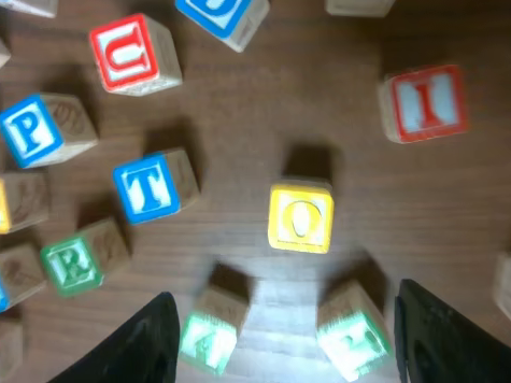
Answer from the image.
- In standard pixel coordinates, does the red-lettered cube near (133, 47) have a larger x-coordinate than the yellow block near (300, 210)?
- no
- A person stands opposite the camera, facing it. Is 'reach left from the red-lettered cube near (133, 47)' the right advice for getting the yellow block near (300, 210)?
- yes
